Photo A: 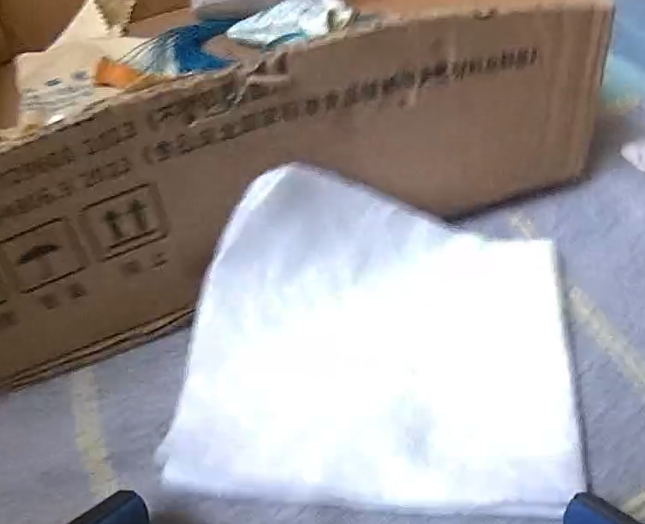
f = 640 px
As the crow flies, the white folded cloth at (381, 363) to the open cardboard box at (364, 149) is 6 centimeters.
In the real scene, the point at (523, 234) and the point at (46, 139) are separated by 15 centimeters, point to point.
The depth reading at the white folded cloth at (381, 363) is 16 centimeters.
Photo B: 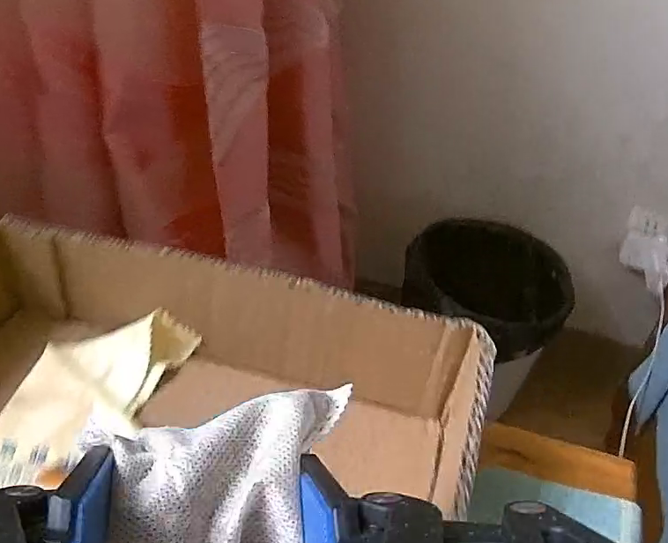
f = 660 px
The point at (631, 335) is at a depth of 108 centimeters.
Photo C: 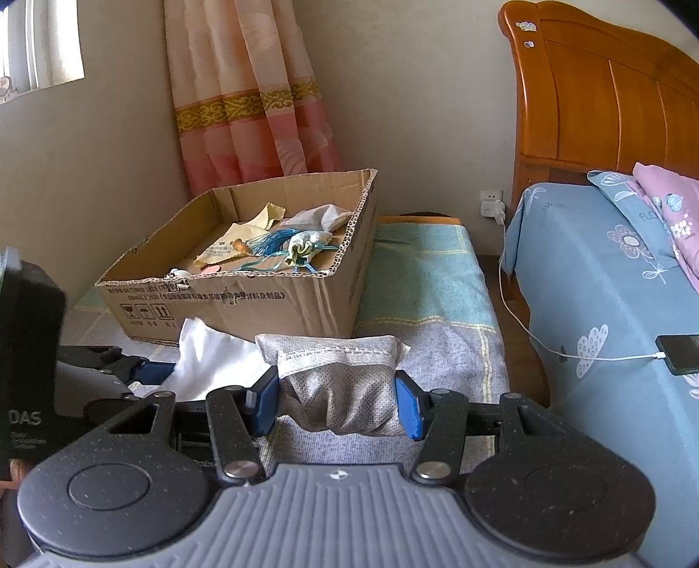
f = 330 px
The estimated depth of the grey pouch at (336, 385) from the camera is 12 centimeters.
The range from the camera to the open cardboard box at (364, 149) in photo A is 18 centimeters.
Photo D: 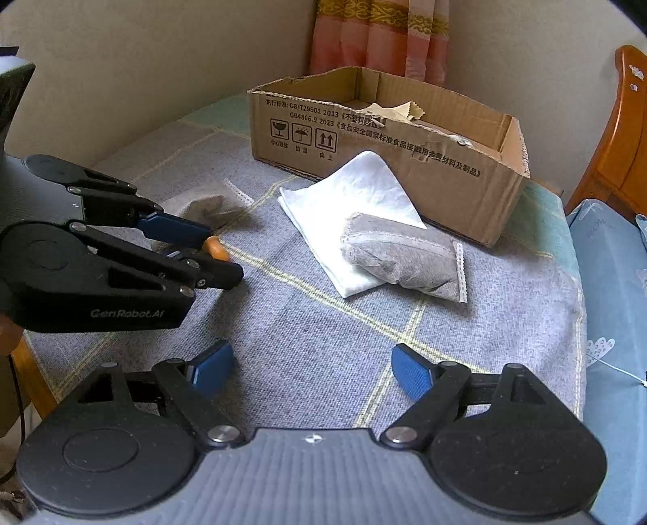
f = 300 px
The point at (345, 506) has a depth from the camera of 4 centimeters.
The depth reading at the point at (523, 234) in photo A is 21 centimeters.
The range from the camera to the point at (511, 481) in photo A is 14 centimeters.
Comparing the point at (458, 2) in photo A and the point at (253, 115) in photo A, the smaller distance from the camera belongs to the point at (253, 115) in photo A.
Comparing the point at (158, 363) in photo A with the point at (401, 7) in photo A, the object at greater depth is the point at (401, 7) in photo A.
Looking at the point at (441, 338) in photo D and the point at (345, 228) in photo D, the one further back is the point at (345, 228) in photo D.
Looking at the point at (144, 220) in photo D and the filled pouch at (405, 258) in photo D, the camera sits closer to the point at (144, 220) in photo D.
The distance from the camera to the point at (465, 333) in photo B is 28 centimeters.
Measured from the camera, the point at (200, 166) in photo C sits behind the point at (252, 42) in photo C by 15 centimeters.
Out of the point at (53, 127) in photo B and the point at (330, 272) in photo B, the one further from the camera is the point at (330, 272) in photo B.
